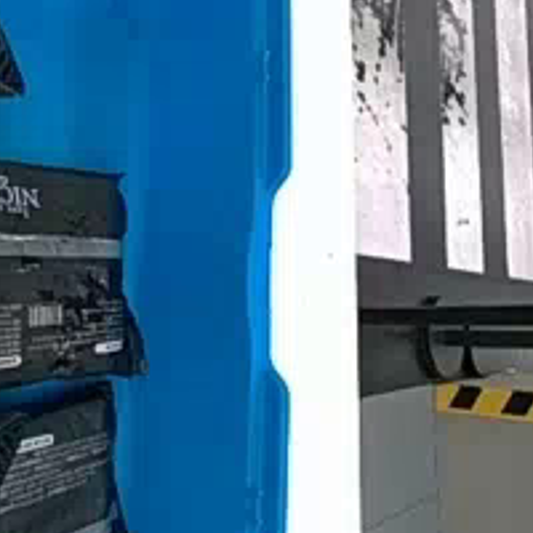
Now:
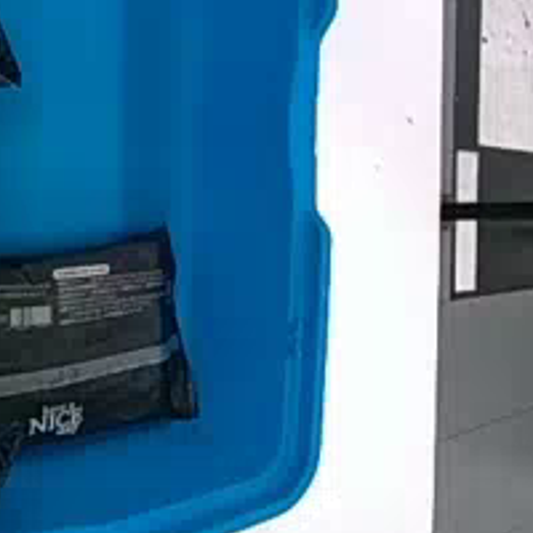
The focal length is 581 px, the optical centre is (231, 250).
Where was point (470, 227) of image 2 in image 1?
hidden
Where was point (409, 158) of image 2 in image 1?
[330, 292]
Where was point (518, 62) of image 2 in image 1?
[383, 180]
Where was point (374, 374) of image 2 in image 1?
[305, 516]
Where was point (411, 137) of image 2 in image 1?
[331, 272]
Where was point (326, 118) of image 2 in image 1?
hidden
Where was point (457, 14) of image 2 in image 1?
hidden
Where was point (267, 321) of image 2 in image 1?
[222, 486]
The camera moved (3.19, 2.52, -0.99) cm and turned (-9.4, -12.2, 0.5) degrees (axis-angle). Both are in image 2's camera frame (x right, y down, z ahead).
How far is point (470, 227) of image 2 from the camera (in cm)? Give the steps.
Match in image 1: hidden, so can't triangulate
Depth by eye ≈ 168.7 cm
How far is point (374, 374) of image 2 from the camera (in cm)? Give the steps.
Match in image 1: (305, 516)
Lens distortion: small
With the camera's turn undone = (305, 516) rotated by (9.4, 12.2, -0.5) degrees = (430, 417)
Shift in x = 430 - 374 = 56 px
Pixels from centre = 430 - 231 = 199 px
Depth = (focal length · move right - pixels from centre · move ahead) / shift = (581 · 3.19 - 199 · (-0.99)) / 56 = (1853.39 - (-197.01)) / 56 = 2050.4 / 56 = 36.6 cm
